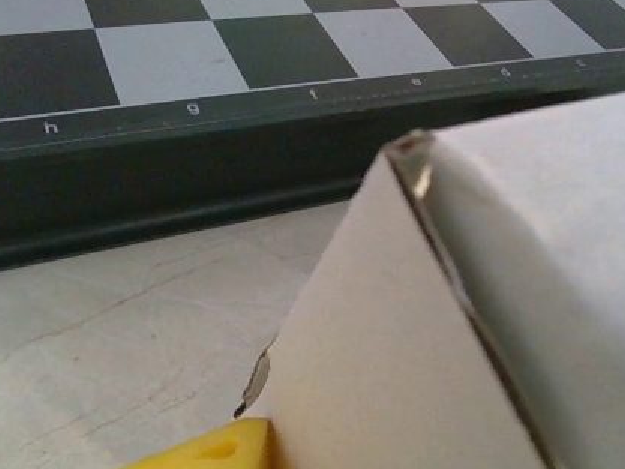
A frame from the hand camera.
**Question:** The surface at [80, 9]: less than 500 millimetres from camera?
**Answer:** yes

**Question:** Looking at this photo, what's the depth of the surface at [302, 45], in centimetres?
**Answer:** 20.5 centimetres

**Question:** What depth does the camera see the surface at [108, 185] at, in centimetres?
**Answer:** 17.1 centimetres

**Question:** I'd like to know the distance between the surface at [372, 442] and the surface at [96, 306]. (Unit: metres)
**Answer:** 0.125 metres

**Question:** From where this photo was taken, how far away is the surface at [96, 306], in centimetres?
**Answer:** 17.1 centimetres

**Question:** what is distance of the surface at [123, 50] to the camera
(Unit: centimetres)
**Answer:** 18.6 centimetres

